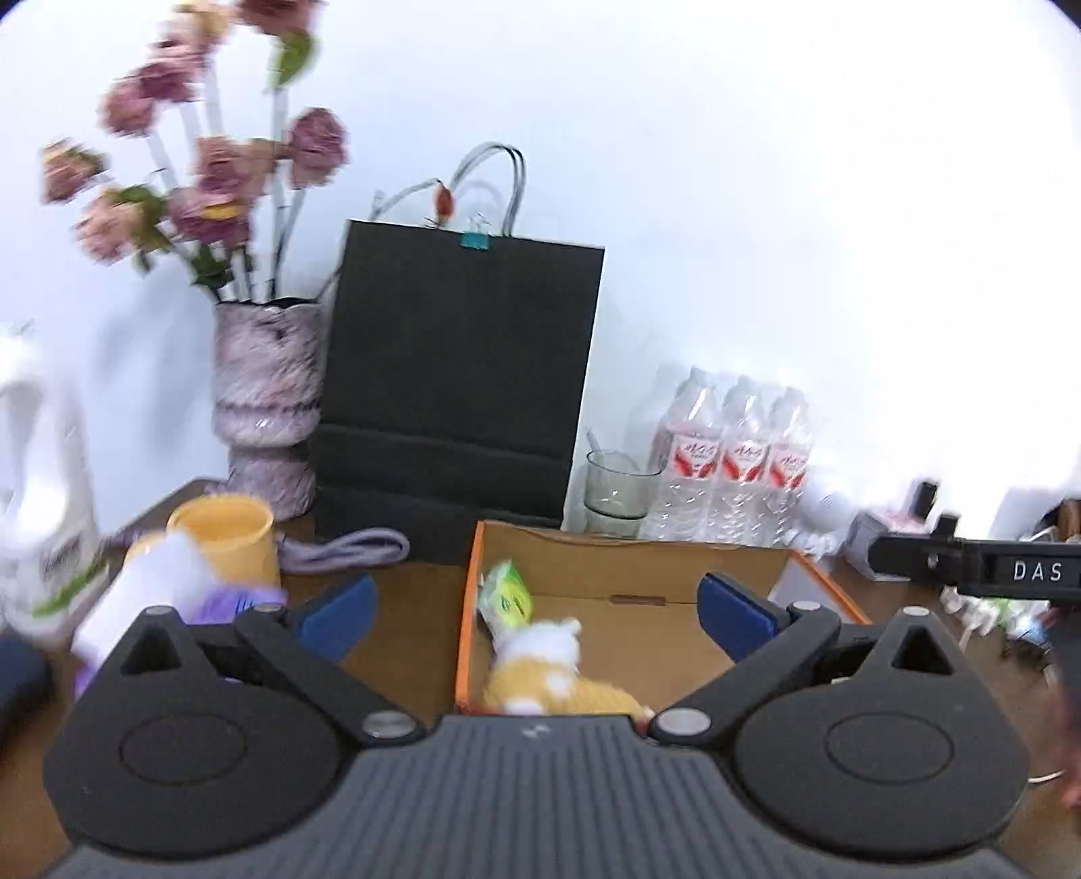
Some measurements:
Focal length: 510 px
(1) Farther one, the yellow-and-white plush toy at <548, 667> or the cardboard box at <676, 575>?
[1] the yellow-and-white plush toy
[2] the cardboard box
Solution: [2] the cardboard box
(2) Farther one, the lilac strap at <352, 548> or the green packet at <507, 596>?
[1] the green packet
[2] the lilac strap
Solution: [2] the lilac strap
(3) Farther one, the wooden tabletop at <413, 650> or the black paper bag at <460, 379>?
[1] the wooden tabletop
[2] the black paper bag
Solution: [2] the black paper bag
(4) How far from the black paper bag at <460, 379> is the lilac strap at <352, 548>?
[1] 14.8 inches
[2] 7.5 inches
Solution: [2] 7.5 inches
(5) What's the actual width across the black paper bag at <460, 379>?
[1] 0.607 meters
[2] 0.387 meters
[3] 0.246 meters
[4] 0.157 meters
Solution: [3] 0.246 meters
